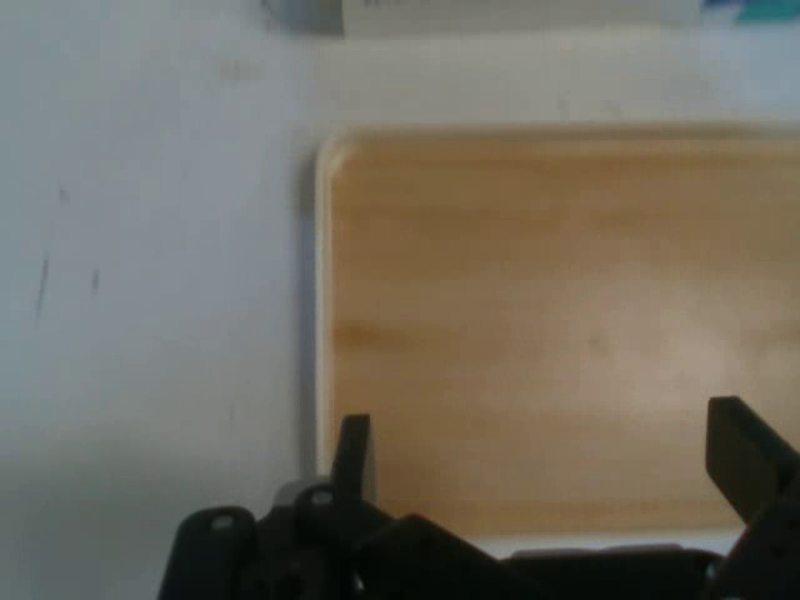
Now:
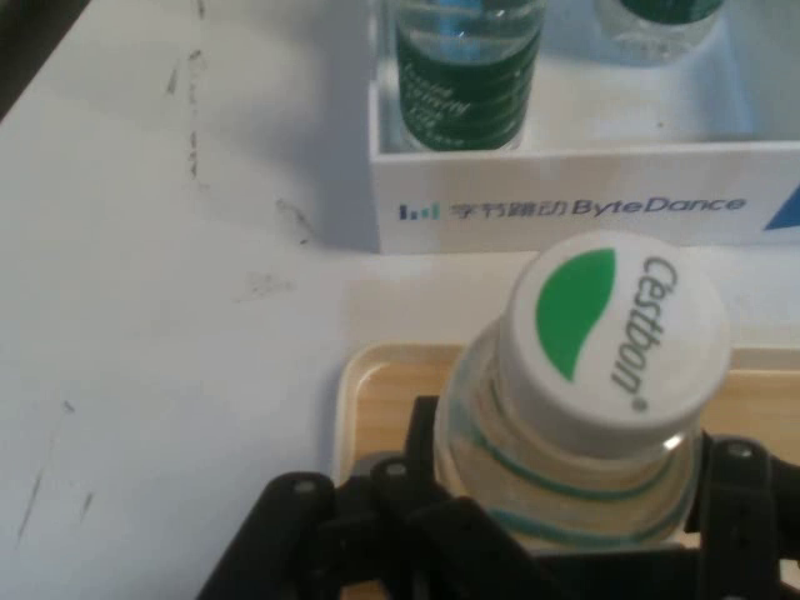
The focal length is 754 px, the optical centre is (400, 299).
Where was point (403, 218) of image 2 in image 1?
[367, 4]
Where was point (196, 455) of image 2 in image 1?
[189, 231]
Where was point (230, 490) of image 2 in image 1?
[223, 260]
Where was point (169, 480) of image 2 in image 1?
[167, 253]
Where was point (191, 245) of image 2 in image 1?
[157, 31]
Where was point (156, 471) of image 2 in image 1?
[154, 246]
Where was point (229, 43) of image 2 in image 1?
out of view
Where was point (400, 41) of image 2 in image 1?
out of view
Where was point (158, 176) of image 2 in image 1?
out of view
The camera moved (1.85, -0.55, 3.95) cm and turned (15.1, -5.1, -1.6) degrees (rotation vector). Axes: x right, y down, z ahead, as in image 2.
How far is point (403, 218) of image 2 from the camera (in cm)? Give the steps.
Same point in image 1: (367, 4)
Lens distortion: small
With the camera's turn undone = (367, 4) rotated by (-15.1, 5.1, 1.6) degrees = (440, 216)
Disparity in x = 440 - 403 = 37 px
Pixels from centre = 440 - 400 = 40 px
Depth = (focal length * move right - pixels from centre * move ahead) / disparity = (754 * 1.85 - 40 * 3.95) / 37 = (1394.9 - 158) / 37 = 1236.9 / 37 = 33.4 cm
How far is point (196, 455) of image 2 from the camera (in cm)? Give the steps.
Same point in image 1: (189, 231)
Lens distortion: small
With the camera's turn undone = (189, 231) rotated by (-15.1, 5.1, 1.6) degrees = (258, 426)
Disparity in x = 258 - 196 = 62 px
Pixels from centre = 258 - 400 = -142 px
Depth = (focal length * move right - pixels from centre * move ahead) / disparity = (754 * 1.85 - (-142) * 3.95) / 62 = (1394.9 - (-560.9)) / 62 = 1955.8 / 62 = 31.5 cm
